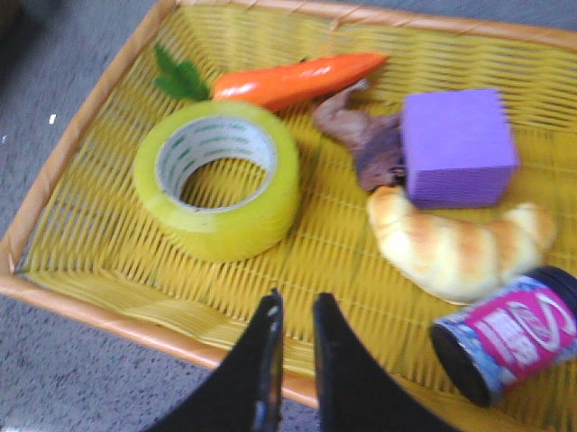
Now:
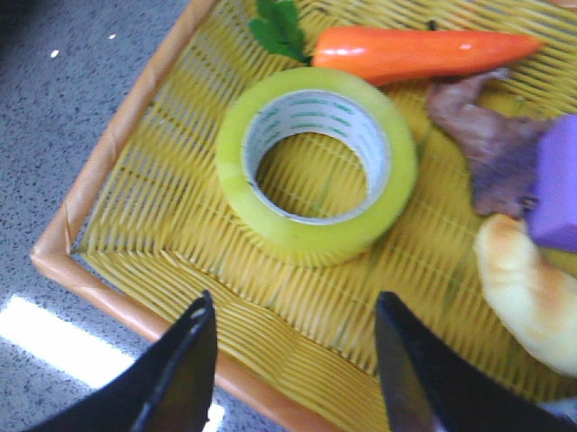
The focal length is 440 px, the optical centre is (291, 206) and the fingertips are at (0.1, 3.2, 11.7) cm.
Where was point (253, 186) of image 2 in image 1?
[167, 194]
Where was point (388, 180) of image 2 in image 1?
[276, 168]
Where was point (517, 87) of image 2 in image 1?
[383, 95]
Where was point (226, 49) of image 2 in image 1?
[142, 104]
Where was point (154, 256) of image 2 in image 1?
[94, 272]
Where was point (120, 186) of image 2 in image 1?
[56, 217]
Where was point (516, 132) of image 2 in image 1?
[379, 122]
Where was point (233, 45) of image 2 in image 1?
[148, 100]
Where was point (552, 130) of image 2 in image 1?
[402, 113]
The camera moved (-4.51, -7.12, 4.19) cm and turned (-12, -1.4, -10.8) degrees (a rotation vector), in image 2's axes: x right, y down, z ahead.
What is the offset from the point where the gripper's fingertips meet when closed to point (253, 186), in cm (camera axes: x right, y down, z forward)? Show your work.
In image 1: (167, 194)
Lens distortion: small
With the camera's turn undone = (167, 194) rotated by (12, 1.4, 10.8) degrees = (188, 78)
Parallax in y = 78 - 186 = -108 px
Pixels from centre = 78 - 206 = -128 px
Depth = (focal length * move down - pixels from centre * move ahead) / parallax = (440 * (-7.12) - (-128) * 4.19) / (-108) = (-3132.8 - (-536.32)) / (-108) = -2596.48 / (-108) = 24.0 cm
Right of the camera = (x - centre x) * depth / focal length = (253 - 291) * 24.0 / 440 = -2.1 cm
Down from the camera = (y - centre y) * depth / focal length = (186 - 206) * 24.0 / 440 = -1.1 cm
From the fingertips = (right, down, depth) - fingertips = (-2.1, -1.1, 24.0) - (0.1, 3.2, 11.7) = (-2.2, -4.3, 12.3) cm
Between the fingers? no
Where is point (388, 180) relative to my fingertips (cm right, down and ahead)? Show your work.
In image 1: (276, 168)
Lens distortion: small
With the camera's turn undone = (276, 168) rotated by (12, 1.4, 10.8) degrees = (303, 71)
Parallax in y = 71 - 180 = -109 px
Pixels from centre = 71 - 206 = -135 px
Depth = (focal length * move down - pixels from centre * move ahead) / parallax = (440 * (-7.12) - (-135) * 4.19) / (-109) = (-3132.8 - (-565.65)) / (-109) = -2567.15 / (-109) = 23.6 cm
Right of the camera = (x - centre x) * depth / focal length = (388 - 291) * 23.6 / 440 = 5.2 cm
Down from the camera = (y - centre y) * depth / focal length = (180 - 206) * 23.6 / 440 = -1.4 cm
From the fingertips = (right, down, depth) - fingertips = (5.2, -1.4, 23.6) - (0.1, 3.2, 11.7) = (5.1, -4.6, 11.9) cm
Between the fingers? no
